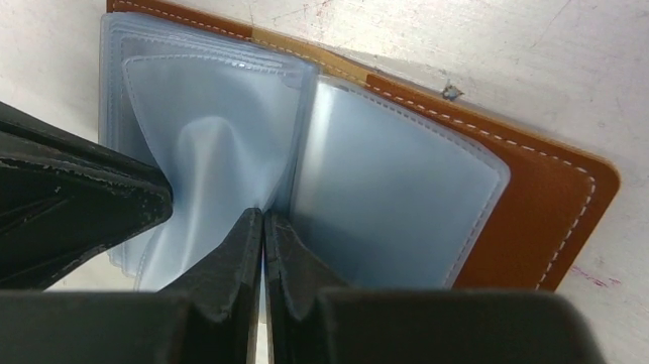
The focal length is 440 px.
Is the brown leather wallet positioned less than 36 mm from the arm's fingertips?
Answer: No
